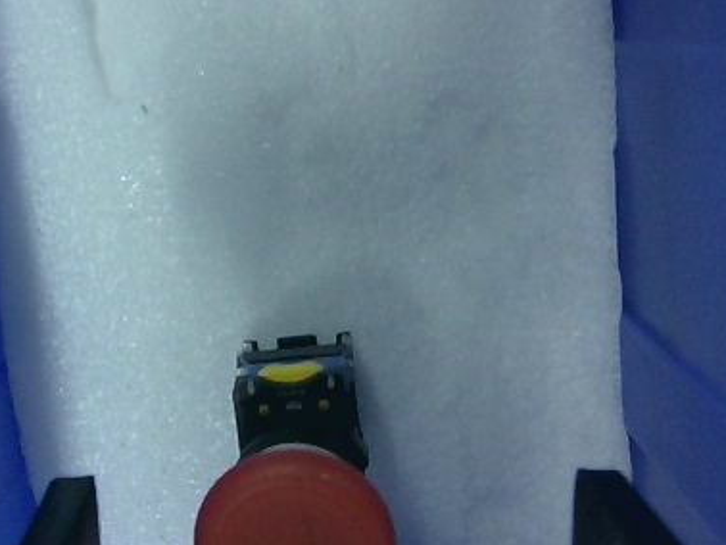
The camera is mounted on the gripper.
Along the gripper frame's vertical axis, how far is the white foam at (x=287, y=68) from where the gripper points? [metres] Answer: up by 0.079 metres
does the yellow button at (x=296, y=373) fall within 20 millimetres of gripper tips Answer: nope
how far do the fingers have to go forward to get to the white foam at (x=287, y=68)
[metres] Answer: ~0.079 metres
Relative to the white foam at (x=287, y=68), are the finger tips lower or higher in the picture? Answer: lower
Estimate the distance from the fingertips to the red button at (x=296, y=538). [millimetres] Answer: ~12 millimetres
